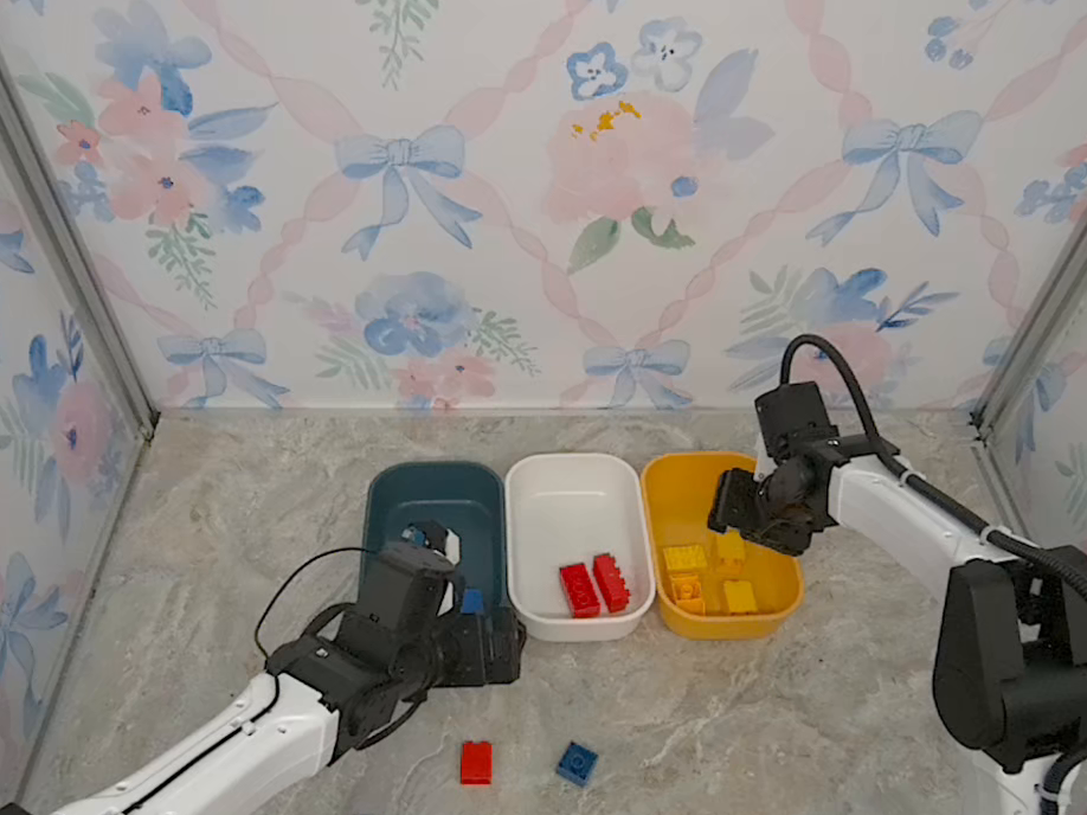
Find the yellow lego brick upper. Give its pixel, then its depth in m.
(684, 563), 1.054 m
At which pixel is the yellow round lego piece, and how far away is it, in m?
(684, 586), 1.006 m
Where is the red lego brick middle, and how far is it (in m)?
(617, 594), 1.024 m
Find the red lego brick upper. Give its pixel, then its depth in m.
(584, 603), 1.023 m
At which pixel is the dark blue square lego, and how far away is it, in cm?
(577, 762), 89.9 cm
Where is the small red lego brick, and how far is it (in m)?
(477, 758), 0.915 m
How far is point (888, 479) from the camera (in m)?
0.709
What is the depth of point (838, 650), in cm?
100.5
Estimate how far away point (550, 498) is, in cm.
112.0
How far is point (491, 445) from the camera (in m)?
1.203
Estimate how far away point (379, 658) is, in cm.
65.6
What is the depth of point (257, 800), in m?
0.537
